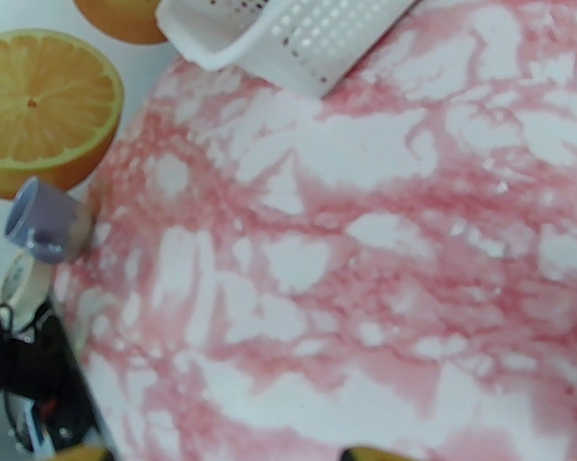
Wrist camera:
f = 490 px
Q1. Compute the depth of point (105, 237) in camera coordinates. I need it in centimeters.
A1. around 54.4 cm

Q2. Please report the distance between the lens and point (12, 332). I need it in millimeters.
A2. around 530 mm

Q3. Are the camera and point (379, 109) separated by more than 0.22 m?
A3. yes

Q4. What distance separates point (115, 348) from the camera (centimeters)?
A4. around 43.0 cm

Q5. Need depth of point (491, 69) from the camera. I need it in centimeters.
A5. around 29.1 cm

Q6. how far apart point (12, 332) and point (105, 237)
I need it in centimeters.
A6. around 18.0 cm

